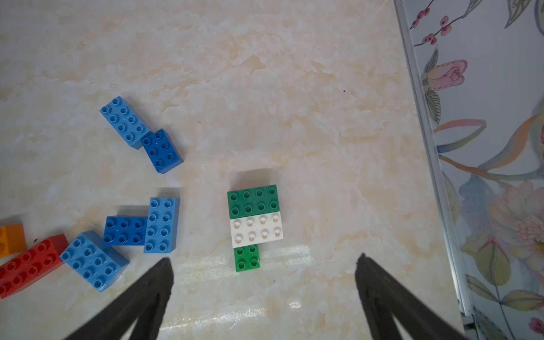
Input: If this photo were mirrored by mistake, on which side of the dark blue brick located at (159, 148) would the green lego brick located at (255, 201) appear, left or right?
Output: Left
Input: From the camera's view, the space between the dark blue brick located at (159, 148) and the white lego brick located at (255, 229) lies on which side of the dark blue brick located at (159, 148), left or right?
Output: Right
